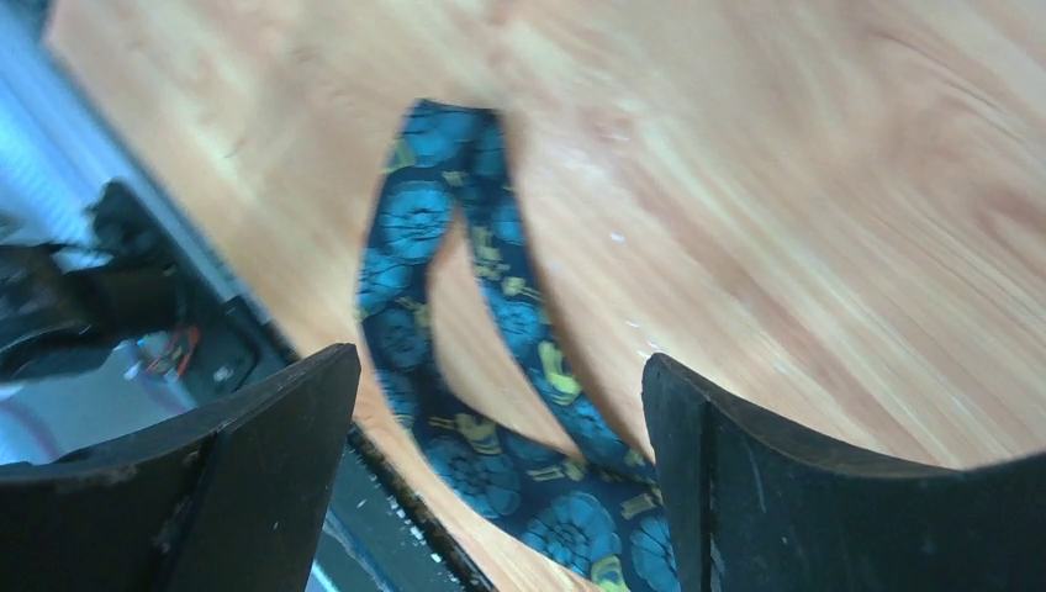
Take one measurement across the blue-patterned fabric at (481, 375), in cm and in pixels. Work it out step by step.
Physical span ~ 10.5 cm
Edge pixels: (395, 414), (558, 341)
Span in the image = sqrt((558 - 395)**2 + (414 - 341)**2) = 179 px
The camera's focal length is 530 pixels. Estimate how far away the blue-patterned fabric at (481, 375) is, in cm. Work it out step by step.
Distance from the camera = focal length * physical span / span in the image = 530 * 10.5 / 179 = 31.1 cm
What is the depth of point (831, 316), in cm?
24.7
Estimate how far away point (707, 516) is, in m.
0.095
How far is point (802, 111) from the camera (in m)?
0.233
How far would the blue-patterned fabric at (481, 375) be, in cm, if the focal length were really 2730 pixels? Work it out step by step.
Distance from the camera = focal length * physical span / span in the image = 2730 * 10.5 / 179 = 160.1 cm
